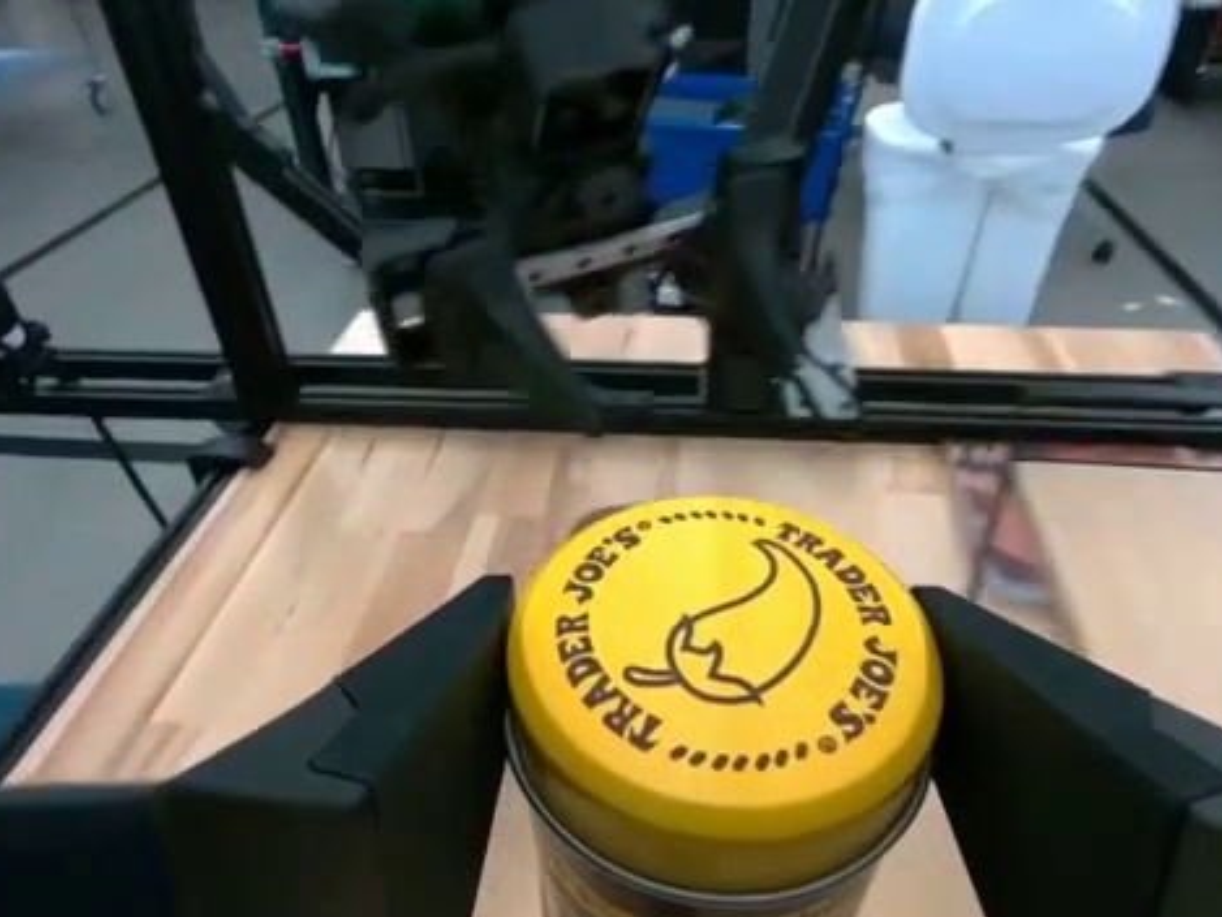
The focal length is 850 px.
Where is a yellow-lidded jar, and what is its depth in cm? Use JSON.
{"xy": [723, 663], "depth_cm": 8.8}
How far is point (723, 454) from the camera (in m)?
0.61
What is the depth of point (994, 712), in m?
0.08
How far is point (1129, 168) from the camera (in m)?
3.18
